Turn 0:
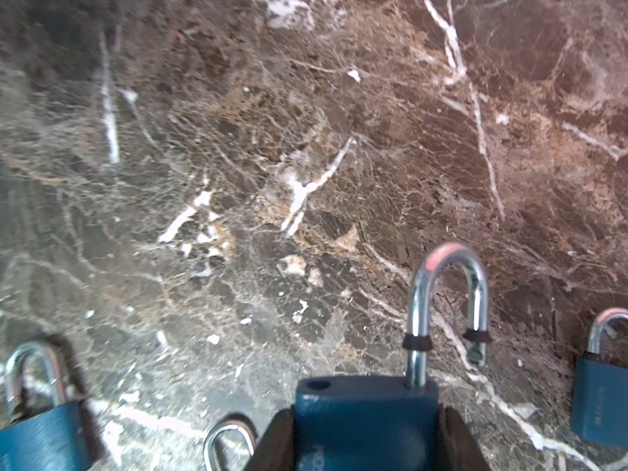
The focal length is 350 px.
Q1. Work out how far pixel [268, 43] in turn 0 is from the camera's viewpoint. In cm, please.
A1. 23.2 cm

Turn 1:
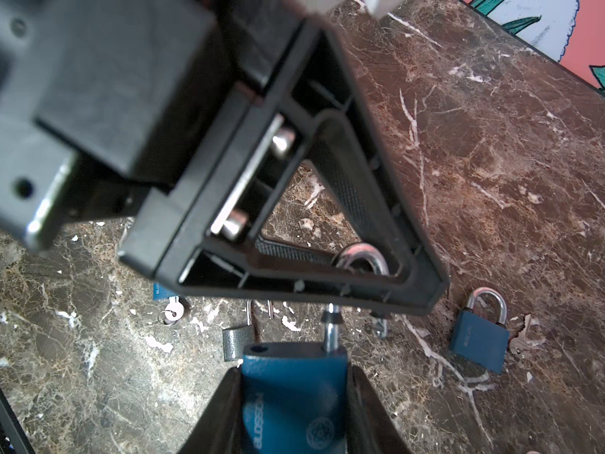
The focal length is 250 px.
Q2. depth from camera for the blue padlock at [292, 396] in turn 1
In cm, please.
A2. 8.2 cm

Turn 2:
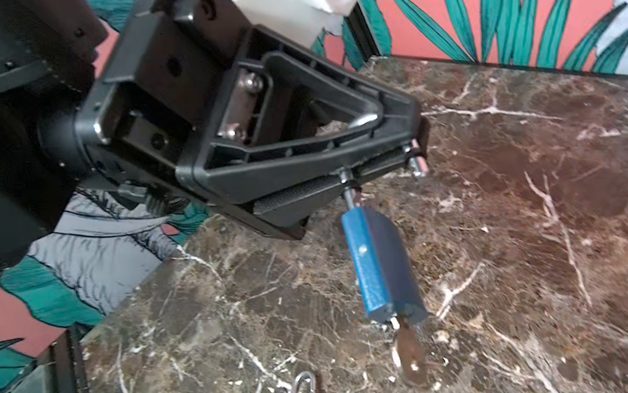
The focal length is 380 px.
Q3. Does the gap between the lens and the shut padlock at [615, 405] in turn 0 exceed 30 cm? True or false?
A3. false

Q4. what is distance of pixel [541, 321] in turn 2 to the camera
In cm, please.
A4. 28.9 cm

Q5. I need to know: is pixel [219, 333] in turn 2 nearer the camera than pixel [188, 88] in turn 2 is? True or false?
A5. false

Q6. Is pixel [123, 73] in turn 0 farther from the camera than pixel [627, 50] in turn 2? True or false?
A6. false

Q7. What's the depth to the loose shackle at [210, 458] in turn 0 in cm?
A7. 19.8 cm

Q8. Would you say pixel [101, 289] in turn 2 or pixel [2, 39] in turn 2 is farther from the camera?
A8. pixel [101, 289] in turn 2

